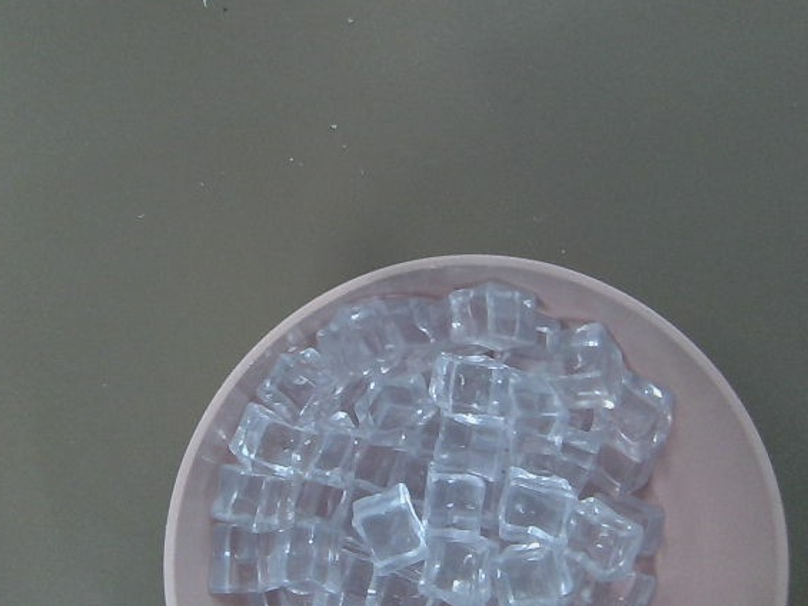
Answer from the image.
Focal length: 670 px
Q: Compute the depth of the pink bowl in camera coordinates. Answer in cm.
A: Approximately 23.4 cm.
Q: Would you mind estimating how wide the ice located at (x=389, y=528) is (cm)?
A: Around 2.1 cm, I'd say.
